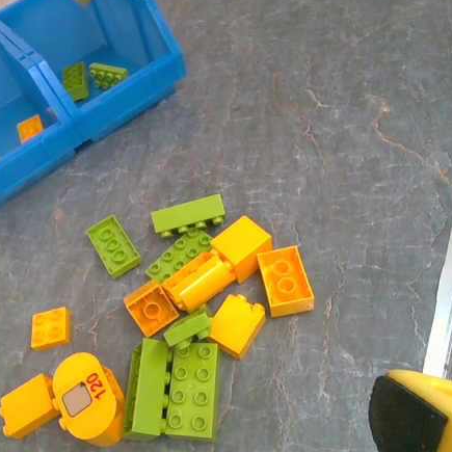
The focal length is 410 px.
Q: If you stood opposite the camera facing the lens, which side is the orange block at (x=52, y=323) on, left or right?
A: right
Q: Which direction of camera yaw, right or left, would take the orange block at (x=52, y=323) farther from the middle of the image?
A: right
Q: To increase the gap between the lime green oblong brick at (x=118, y=256) and the orange two-hole brick at (x=290, y=293) by moving only the lime green oblong brick at (x=118, y=256), do I sweep it left or right in the image?
A: left
Q: Which way should the gripper drift, right or left, to bump into the lime green oblong brick at (x=118, y=256)?
A: left
